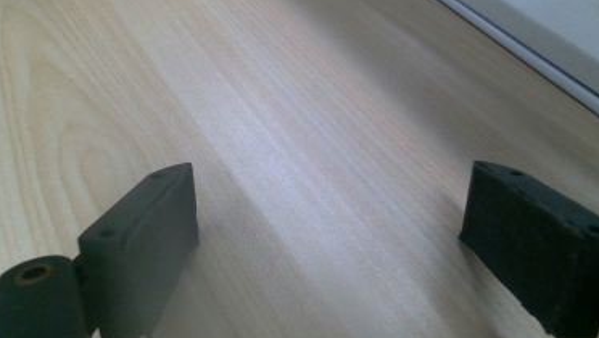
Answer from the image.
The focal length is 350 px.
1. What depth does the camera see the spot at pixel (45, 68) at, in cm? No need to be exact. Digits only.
13
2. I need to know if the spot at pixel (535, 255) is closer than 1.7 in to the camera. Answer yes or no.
No.
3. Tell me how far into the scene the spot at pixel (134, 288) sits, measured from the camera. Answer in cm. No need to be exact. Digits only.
6
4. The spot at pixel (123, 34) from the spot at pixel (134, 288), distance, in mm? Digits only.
117
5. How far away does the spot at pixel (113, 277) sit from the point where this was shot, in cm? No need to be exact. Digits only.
6
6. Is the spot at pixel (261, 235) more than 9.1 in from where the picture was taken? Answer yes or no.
No.
